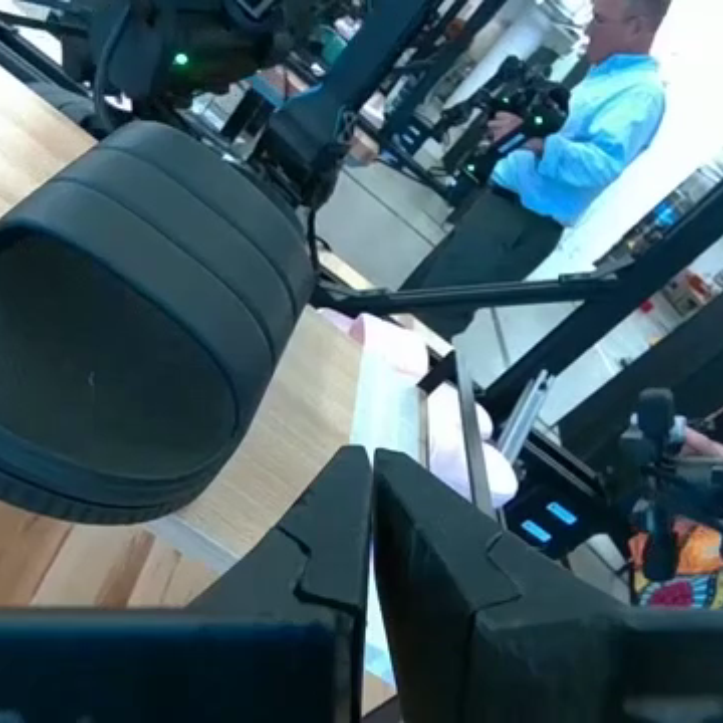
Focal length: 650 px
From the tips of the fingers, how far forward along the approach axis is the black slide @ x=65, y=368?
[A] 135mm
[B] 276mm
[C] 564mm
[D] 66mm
[D]
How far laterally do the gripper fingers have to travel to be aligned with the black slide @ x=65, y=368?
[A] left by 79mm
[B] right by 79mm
[A]
